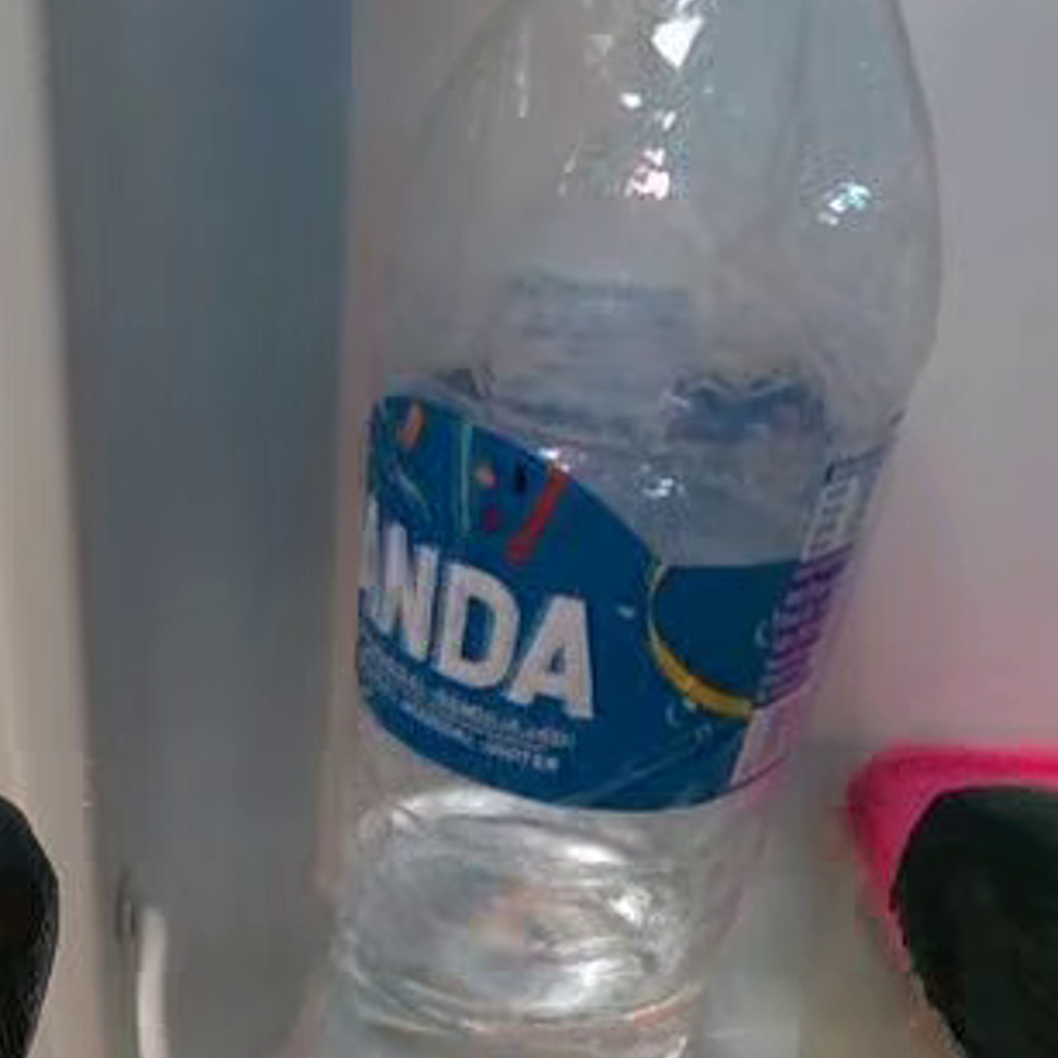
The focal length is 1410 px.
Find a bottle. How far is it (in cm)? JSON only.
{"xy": [670, 263], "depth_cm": 14.0}
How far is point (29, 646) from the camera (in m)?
0.16
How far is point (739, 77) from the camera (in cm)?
13.6
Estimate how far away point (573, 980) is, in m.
0.19
